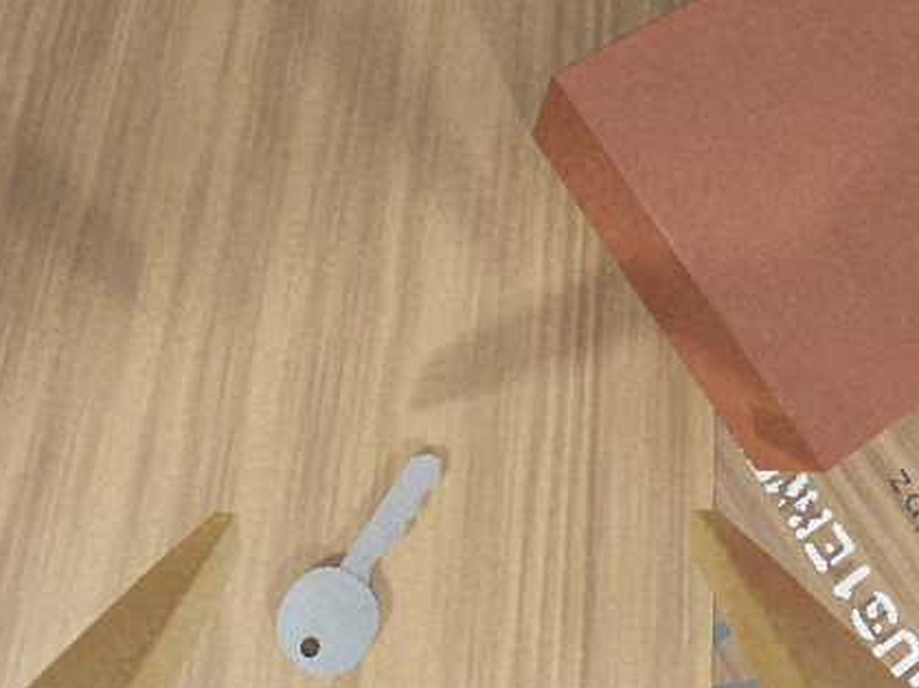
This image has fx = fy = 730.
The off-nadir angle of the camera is 10°.
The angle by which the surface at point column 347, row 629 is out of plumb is 90°.
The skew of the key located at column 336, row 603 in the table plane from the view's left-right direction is 56°.
